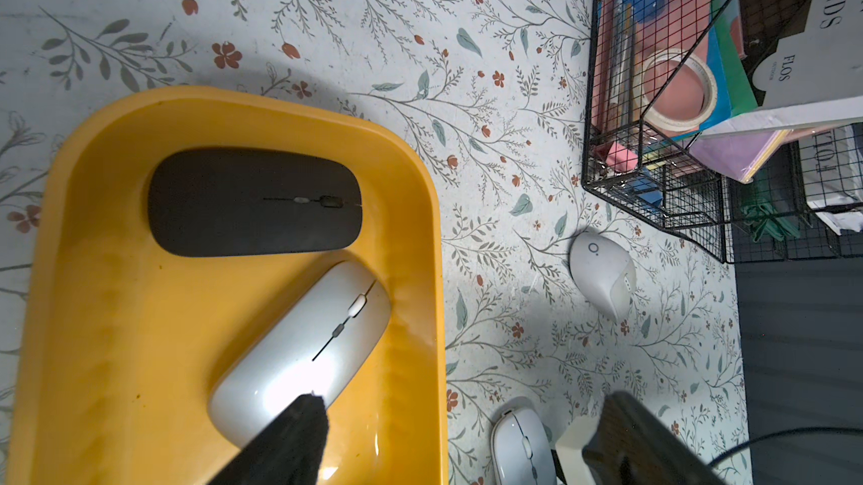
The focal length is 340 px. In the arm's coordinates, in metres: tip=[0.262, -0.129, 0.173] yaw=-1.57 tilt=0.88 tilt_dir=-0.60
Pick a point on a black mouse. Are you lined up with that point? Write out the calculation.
Black mouse: at (235, 201)
Where the gripper would land if lowered vertically: (334, 351)
Gap right in the image ≈ -0.058 m
Gap up in the image ≈ 0.077 m
Image right, in the arm's axes = (cos(yaw), sin(yaw)) = (cos(-1.57), sin(-1.57)) = (0.001, -1.000)
Image up, in the arm's axes = (-sin(yaw), cos(yaw)) = (1.000, 0.001)
Move = gap right · image right + gap up · image up = -0.058 · (0.001, -1.000) + 0.077 · (1.000, 0.001) = (0.077, 0.058) m
Target = tip + move = (0.262, -0.129) + (0.077, 0.058) = (0.339, -0.071) m
Distance to move = √(0.077² + 0.058²) = 0.096 m
Lined up (within 0.02 m)? 0.096 ≥ 0.02, so no
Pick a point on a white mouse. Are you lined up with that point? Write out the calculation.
White mouse: at (518, 443)
Where the gripper would land if lowered vertically: (334, 351)
Gap right in the image ≈ 0.157 m
Gap up in the image ≈ -0.080 m
Image right, in the arm's axes = (cos(yaw), sin(yaw)) = (cos(-1.57), sin(-1.57)) = (0.001, -1.000)
Image up, in the arm's axes = (-sin(yaw), cos(yaw)) = (1.000, 0.001)
Move = gap right · image right + gap up · image up = 0.157 · (0.001, -1.000) + (-0.080) · (1.000, 0.001) = (-0.080, -0.157) m
Target = tip + move = (0.262, -0.129) + (-0.080, -0.157) = (0.182, -0.286) m
Distance to move = √((-0.080)² + (-0.157)²) = 0.176 m
Lined up (within 0.02 m)? 0.176 ≥ 0.02, so no
